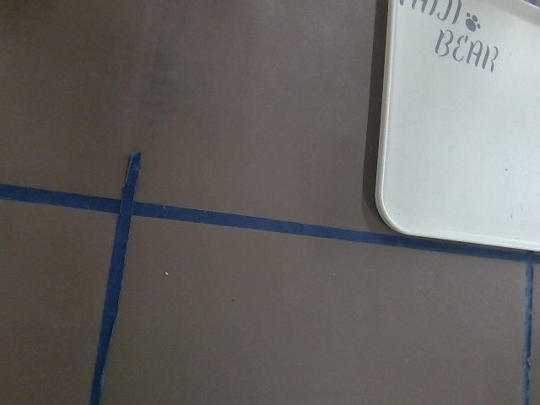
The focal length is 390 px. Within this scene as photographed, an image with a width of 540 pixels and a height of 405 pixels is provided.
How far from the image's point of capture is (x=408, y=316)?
34.9 centimetres

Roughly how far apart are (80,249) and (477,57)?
0.406 meters

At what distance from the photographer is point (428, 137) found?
368 millimetres

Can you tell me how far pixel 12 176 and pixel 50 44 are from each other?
3.66 inches

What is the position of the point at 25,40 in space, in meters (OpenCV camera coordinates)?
(-0.162, -0.109, 0.259)

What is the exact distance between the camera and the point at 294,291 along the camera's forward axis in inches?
12.32

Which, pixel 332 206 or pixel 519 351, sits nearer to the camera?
pixel 332 206

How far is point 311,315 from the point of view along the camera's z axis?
31.6 centimetres

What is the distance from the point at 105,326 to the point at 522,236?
0.398 m

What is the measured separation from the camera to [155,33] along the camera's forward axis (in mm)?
289

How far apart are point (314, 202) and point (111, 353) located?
0.186 meters

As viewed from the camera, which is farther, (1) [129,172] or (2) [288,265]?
(2) [288,265]

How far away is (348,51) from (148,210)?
21.9cm

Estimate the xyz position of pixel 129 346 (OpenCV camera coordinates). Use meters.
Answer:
(-0.096, 0.097, 0.268)

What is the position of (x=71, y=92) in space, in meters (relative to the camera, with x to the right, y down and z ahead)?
(-0.135, -0.077, 0.267)

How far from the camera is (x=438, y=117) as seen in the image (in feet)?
1.228

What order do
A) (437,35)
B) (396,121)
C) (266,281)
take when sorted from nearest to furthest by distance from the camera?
(266,281) → (396,121) → (437,35)

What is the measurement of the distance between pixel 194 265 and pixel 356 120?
185 millimetres

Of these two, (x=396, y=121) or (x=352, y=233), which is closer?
(x=352, y=233)

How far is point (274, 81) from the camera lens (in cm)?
31.9

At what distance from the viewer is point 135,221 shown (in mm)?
275

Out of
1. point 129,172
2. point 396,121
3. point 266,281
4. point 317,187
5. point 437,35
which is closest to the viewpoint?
point 129,172

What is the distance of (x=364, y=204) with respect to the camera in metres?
0.341
